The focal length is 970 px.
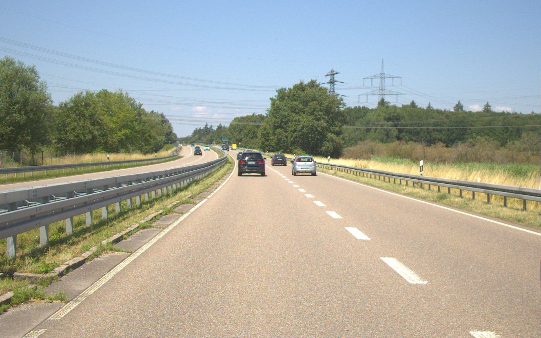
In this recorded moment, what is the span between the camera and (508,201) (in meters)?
28.5

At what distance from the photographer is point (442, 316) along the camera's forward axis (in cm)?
902

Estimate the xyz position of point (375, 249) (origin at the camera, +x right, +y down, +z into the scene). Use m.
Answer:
(1.69, 1.32, 15.20)

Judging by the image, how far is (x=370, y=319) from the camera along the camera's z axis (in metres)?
8.79

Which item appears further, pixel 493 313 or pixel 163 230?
pixel 163 230

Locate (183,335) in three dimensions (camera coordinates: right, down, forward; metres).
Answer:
(-0.72, 1.41, 8.07)

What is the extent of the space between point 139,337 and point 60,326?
92cm

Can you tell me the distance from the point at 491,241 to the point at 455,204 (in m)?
12.1

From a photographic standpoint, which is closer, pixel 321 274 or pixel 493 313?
pixel 493 313

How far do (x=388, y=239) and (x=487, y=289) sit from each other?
20.3 ft

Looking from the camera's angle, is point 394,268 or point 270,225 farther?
point 270,225

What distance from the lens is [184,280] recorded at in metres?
11.4

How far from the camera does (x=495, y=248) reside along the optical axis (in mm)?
15597

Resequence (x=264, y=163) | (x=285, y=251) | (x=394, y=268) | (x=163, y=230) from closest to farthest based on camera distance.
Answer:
(x=394, y=268) → (x=285, y=251) → (x=163, y=230) → (x=264, y=163)

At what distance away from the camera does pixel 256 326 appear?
8.49 m

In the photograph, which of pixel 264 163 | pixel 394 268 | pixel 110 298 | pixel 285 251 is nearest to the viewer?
pixel 110 298

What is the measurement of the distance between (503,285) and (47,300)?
5.20 m

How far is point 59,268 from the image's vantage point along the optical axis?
38.7ft

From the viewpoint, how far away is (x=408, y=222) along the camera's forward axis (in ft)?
69.3

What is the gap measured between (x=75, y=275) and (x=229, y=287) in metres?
2.17

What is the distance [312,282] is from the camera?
37.2 feet

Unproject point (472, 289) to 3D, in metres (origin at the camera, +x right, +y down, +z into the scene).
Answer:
(2.29, 1.39, 10.88)

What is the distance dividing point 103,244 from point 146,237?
252 centimetres
